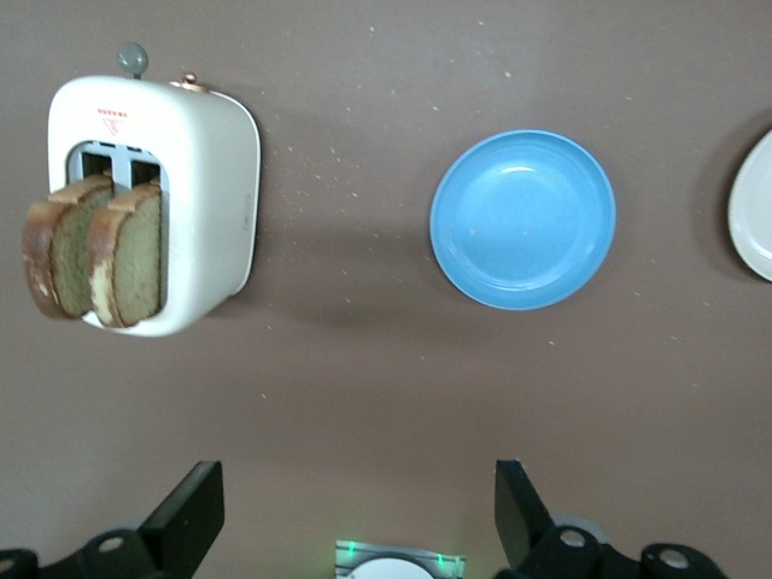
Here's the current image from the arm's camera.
- If the camera pans left, will the blue plate @ (524, 211) drift toward the middle of the frame?
- No
- With the camera turning leftward, would whatever is at the centre of the current view leave the shot earlier or later than the blue plate @ (524, 211)?
- Later
